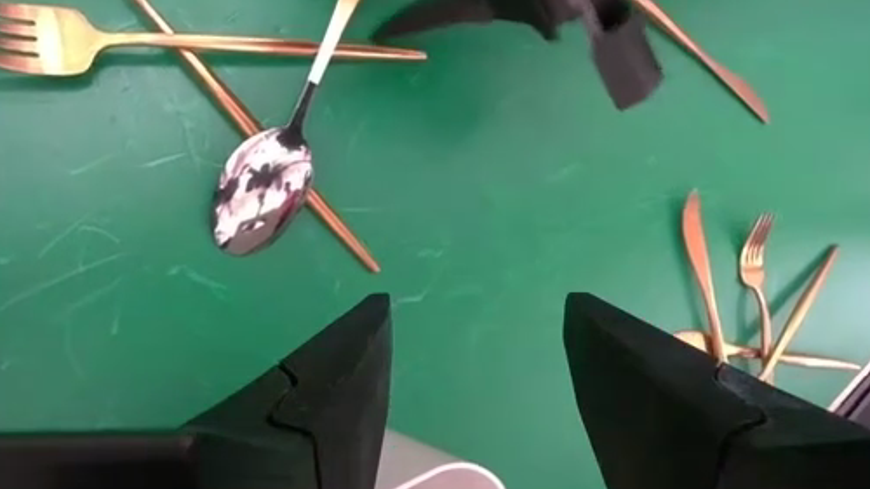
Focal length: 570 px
Prompt: To crop away whatever lies beyond the gold fork at x=33, y=39, on the side opposite the spoon at x=270, y=171, which edge of the image would you trim, left or right?
Response: Left

Prompt: Should a person facing the camera turn right to look at the spoon at x=270, y=171?
Response: Yes

Prompt: Is the strip of image to the left of the gold fork at x=33, y=39 wider than the strip to its right?
Response: No

